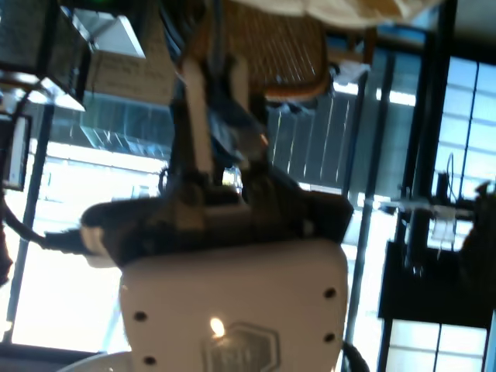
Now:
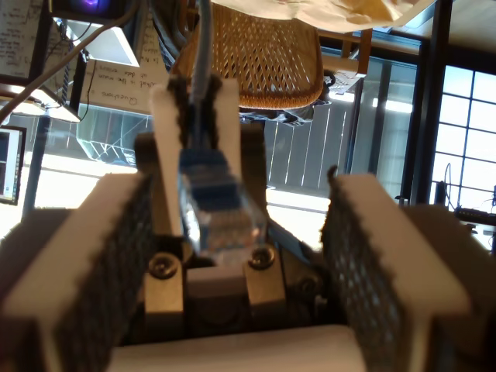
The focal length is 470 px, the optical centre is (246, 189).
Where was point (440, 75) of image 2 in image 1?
[444, 67]
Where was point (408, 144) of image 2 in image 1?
[410, 136]
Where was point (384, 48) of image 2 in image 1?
[389, 40]
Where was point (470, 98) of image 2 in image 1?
[473, 90]
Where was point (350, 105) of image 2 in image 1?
[353, 97]
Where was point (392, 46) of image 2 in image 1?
[397, 38]
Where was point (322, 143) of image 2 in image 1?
[325, 134]
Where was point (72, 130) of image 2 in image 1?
[76, 118]
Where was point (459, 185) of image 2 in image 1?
[461, 175]
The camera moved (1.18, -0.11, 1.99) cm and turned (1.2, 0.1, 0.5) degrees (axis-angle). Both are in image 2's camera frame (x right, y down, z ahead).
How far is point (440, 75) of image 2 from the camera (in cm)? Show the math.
In image 1: (444, 67)
Lens distortion: small
Without the rotation = (444, 67) rotated by (-1.2, -0.1, -0.5) degrees = (441, 76)
Shift in x = 441 - 440 = 1 px, too small to triangulate
Estimated depth ~ 244.1 cm
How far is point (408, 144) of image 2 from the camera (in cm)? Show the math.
In image 1: (410, 136)
Lens distortion: small
Without the rotation = (410, 136) rotated by (-1.2, -0.1, -0.5) degrees = (408, 145)
Shift in y = 145 - 144 = 1 px, too small to triangulate
Estimated depth ~ 301.4 cm
